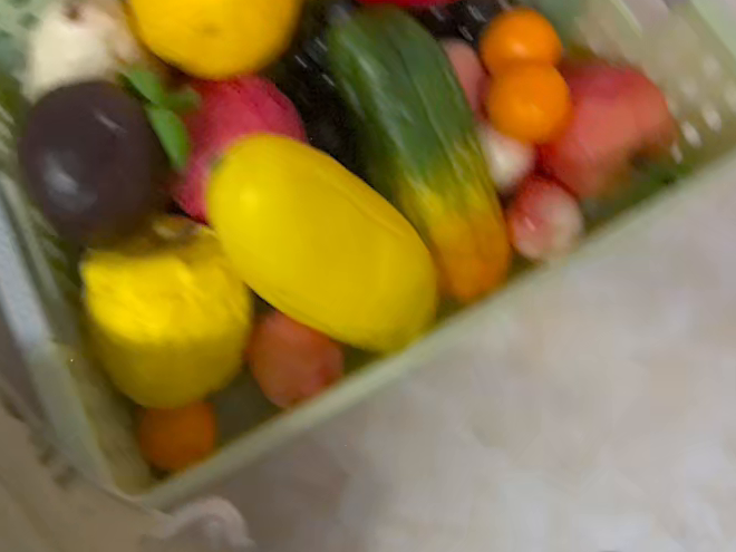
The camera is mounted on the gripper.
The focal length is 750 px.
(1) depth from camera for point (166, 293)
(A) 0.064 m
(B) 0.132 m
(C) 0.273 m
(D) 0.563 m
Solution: C
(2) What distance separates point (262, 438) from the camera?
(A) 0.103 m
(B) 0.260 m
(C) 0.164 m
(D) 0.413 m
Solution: B
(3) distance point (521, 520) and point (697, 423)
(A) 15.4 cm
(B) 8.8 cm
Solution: B
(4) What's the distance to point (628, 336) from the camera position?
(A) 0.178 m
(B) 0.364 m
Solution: B
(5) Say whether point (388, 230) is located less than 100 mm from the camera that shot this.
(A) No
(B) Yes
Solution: A
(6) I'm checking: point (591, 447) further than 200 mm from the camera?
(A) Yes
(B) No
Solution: A
